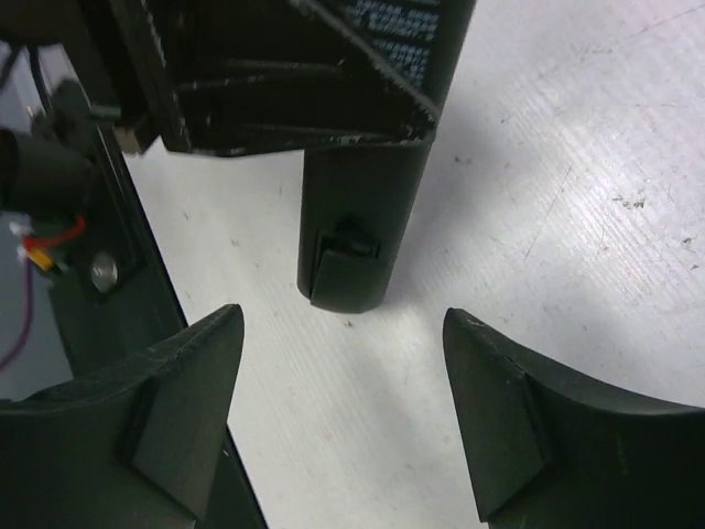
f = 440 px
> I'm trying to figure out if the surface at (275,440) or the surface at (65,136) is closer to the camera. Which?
The surface at (275,440).
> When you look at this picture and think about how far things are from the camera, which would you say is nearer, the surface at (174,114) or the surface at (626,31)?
The surface at (174,114).
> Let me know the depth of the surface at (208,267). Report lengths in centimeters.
Approximately 30.3 cm.
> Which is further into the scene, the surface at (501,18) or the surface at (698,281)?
The surface at (501,18).
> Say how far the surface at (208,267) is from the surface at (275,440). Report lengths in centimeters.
Approximately 12.4 cm.
